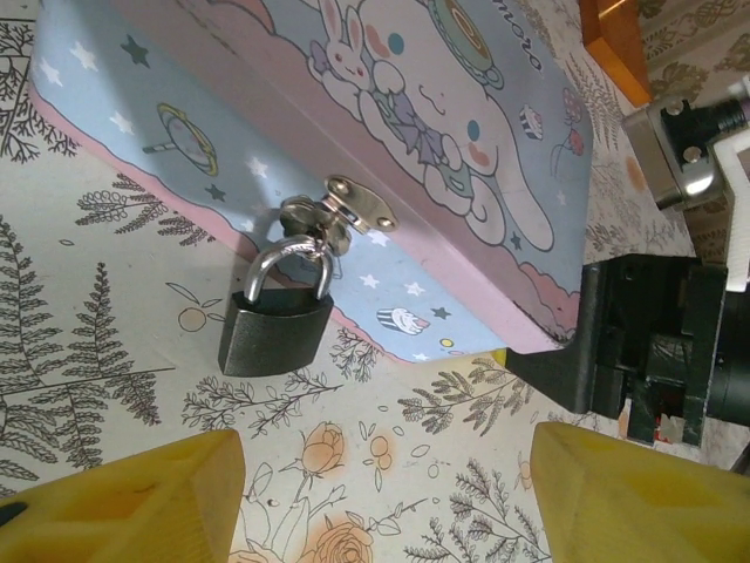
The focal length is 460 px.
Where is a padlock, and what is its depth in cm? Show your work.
Position in the image: (275, 332)
Opposite edges: (231, 297), (328, 318)
Span in pixels = sqrt((328 - 231)**2 + (318 - 297)**2) = 99 px
True span ~ 3.1 cm
Distance = focal length * true span / span in pixels = 460 * 3.1 / 99 = 14.4 cm
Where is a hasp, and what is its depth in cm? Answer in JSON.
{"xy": [352, 205], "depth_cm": 11.7}
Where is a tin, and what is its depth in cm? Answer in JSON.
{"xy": [387, 106], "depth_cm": 11.6}
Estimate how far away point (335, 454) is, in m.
0.168
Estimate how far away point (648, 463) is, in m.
0.072
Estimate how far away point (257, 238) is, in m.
0.149
